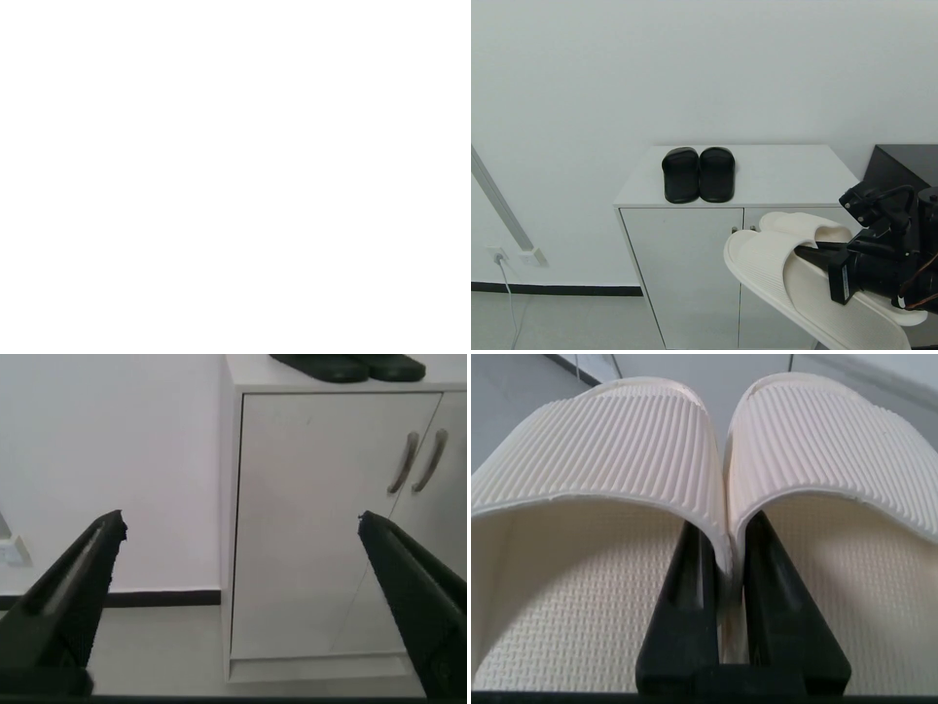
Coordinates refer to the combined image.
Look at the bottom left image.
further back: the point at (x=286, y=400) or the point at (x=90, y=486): point at (x=90, y=486)
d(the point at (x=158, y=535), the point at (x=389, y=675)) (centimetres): 71.7
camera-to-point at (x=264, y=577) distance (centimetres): 54.3
